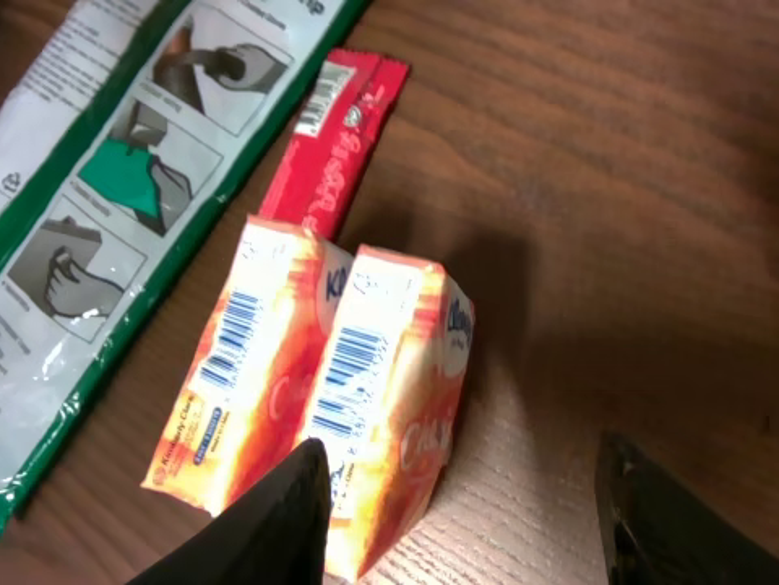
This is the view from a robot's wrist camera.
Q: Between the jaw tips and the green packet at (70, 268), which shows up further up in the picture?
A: The green packet at (70, 268)
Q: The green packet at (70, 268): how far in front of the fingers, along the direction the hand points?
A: Approximately 4.3 in
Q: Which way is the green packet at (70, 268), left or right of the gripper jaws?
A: Left
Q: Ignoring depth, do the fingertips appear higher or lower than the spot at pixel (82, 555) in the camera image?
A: Higher
